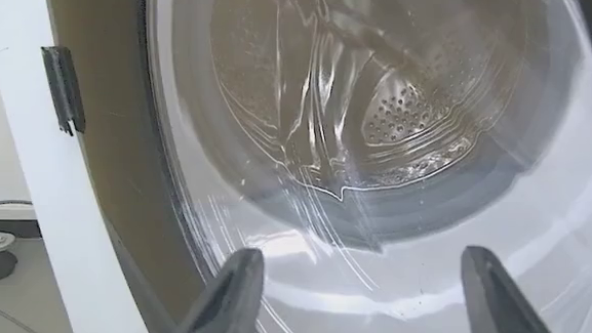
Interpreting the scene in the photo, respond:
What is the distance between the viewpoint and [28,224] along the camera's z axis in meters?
1.073

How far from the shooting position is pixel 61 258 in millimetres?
490

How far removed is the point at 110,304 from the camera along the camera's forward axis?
1.664ft

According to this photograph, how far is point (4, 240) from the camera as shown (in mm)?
999

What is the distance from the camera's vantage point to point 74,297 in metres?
0.509
